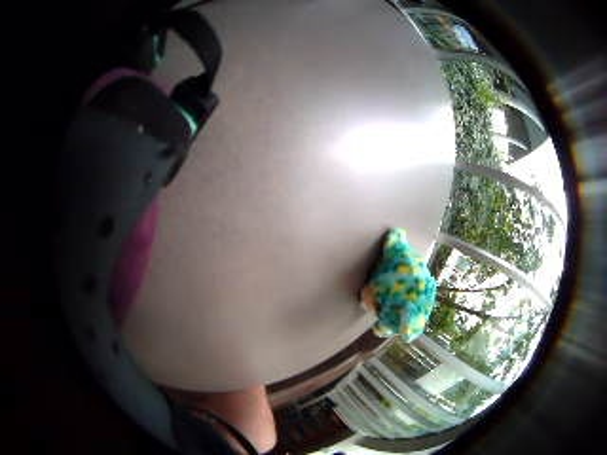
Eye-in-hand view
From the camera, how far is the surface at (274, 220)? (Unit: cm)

7.9 centimetres

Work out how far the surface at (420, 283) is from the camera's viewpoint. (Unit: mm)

97 millimetres

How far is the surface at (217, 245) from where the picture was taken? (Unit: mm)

66 millimetres

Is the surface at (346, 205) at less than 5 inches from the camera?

Yep

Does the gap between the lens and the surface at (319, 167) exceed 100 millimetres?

Nope

